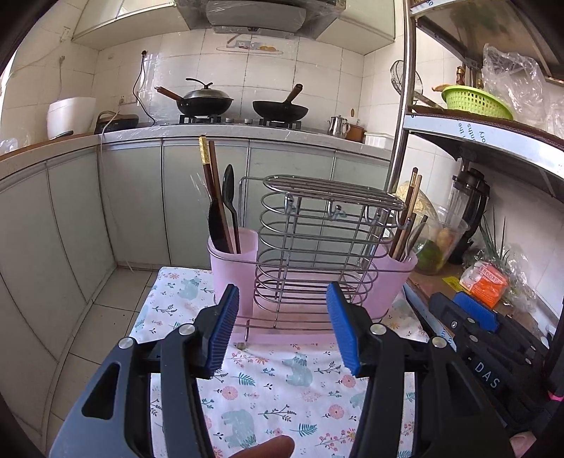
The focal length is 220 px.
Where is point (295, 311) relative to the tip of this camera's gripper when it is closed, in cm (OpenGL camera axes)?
(2.2, -8.9, -19.7)

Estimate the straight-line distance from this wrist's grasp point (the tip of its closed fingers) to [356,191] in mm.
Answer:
149

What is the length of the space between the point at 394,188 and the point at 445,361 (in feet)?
1.91

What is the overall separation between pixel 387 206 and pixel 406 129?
0.42 metres

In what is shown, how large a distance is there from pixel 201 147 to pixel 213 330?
214 mm

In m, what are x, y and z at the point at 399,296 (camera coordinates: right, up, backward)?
(0.250, -0.137, -0.403)

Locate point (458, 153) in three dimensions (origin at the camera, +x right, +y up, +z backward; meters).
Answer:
(0.622, 0.282, -0.541)

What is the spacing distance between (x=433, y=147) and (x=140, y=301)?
5.152 ft

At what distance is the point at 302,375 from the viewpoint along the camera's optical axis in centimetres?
25.5

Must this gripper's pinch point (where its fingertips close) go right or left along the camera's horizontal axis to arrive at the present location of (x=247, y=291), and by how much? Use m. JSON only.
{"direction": "left", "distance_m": 0.043}

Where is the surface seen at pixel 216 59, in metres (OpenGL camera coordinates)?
(-0.439, 1.161, -1.062)

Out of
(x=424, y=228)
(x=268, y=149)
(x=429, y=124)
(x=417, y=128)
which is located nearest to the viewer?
(x=429, y=124)

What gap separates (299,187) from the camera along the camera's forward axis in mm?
205

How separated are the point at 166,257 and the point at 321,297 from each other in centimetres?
96.9

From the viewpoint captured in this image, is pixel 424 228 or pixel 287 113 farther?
pixel 287 113

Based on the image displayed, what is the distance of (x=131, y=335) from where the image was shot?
0.819ft

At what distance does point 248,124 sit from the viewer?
0.91 meters

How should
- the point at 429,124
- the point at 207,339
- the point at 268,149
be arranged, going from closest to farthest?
the point at 207,339, the point at 429,124, the point at 268,149

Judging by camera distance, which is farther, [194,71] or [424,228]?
[194,71]

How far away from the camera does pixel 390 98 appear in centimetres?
100.3

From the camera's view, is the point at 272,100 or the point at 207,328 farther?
the point at 272,100

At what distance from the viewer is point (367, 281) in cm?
28.7

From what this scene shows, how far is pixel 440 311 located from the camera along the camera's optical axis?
13.1cm

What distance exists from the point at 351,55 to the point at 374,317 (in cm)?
174.2

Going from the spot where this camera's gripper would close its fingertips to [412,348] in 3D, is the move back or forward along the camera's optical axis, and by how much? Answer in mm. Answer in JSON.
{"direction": "back", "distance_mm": 62}

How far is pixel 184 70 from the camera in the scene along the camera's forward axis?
41.23 inches

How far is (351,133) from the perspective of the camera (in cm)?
120.2
